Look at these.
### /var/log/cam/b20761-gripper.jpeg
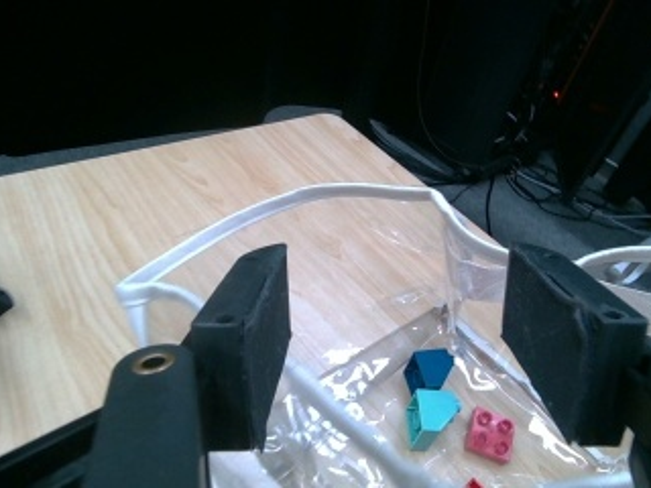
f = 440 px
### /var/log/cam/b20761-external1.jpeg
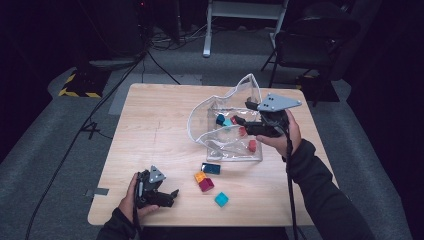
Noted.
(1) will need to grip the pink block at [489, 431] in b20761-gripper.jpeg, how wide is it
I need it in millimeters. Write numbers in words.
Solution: Thirty-three millimetres
